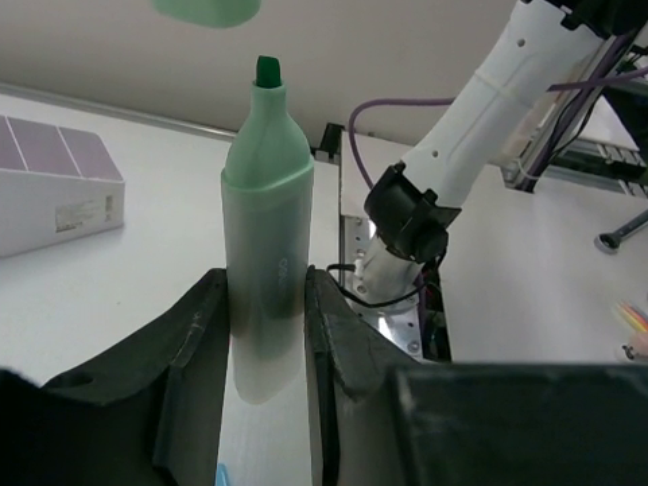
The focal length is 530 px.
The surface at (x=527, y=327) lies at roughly 0.663m from the camera.
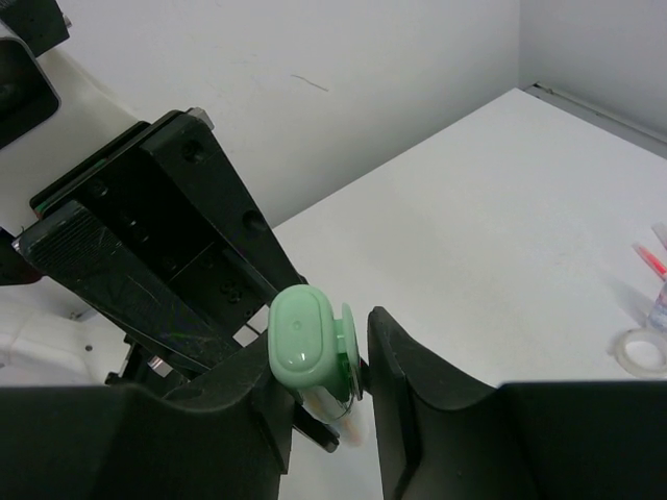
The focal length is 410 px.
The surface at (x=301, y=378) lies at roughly 0.084m from the camera.
